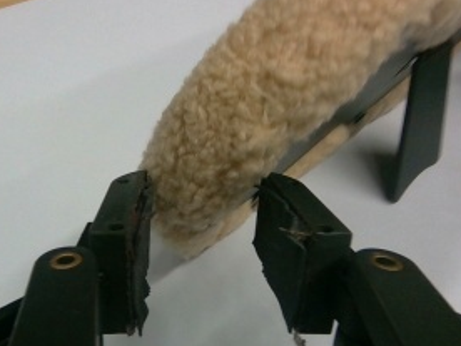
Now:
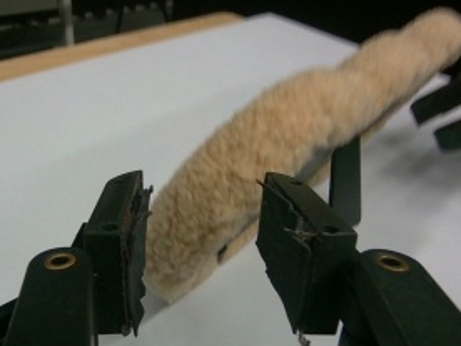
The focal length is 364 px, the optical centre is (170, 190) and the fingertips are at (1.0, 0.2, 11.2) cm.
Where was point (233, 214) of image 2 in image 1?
[266, 140]
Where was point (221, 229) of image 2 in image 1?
[248, 163]
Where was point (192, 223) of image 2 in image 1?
[206, 153]
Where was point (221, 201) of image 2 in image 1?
[246, 121]
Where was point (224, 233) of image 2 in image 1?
[253, 167]
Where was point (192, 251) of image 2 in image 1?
[208, 194]
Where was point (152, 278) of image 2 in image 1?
[159, 233]
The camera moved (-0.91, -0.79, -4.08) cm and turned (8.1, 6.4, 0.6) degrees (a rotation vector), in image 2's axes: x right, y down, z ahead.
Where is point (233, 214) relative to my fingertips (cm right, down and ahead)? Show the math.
Match in image 1: (266, 140)
Lens distortion: small
With the camera's turn undone = (266, 140) rotated by (-8.1, -6.4, -0.6) degrees = (223, 192)
Disparity in y = 192 - 214 = -22 px
Pixels from centre = 192 - 190 = 2 px
Depth = (focal length * move down - pixels from centre * move ahead) / disparity = (364 * (-0.79) - 2 * (-4.08)) / (-22) = (-287.56 - (-8.16)) / (-22) = -279.4 / (-22) = 12.7 cm
Right of the camera = (x - centre x) * depth / focal length = (233 - 170) * 12.7 / 364 = 2.2 cm
Down from the camera = (y - centre y) * depth / focal length = (214 - 190) * 12.7 / 364 = 0.8 cm
Offset = (right, down, depth) - fingertips = (2.2, 0.8, 12.7) - (1.0, 0.2, 11.2) = (1.2, 0.6, 1.5) cm
Is that point where the fingertips would close? maybe
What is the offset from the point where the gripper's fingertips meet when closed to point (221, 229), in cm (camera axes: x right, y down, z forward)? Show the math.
Match in image 1: (248, 163)
Lens distortion: small
With the camera's turn undone = (248, 163) rotated by (-8.1, -6.4, -0.6) degrees = (206, 214)
Disparity in x = 206 - 221 = -15 px
Pixels from centre = 206 - 170 = 36 px
Depth = (focal length * move right - pixels from centre * move ahead) / disparity = (364 * (-0.91) - 36 * (-4.08)) / (-15) = (-331.24 - (-146.88)) / (-15) = -184.36 / (-15) = 12.3 cm
Right of the camera = (x - centre x) * depth / focal length = (221 - 170) * 12.3 / 364 = 1.7 cm
Down from the camera = (y - centre y) * depth / focal length = (229 - 190) * 12.3 / 364 = 1.3 cm
Offset = (right, down, depth) - fingertips = (1.7, 1.3, 12.3) - (1.0, 0.2, 11.2) = (0.7, 1.1, 1.1) cm
Is that point where the fingertips would close? maybe
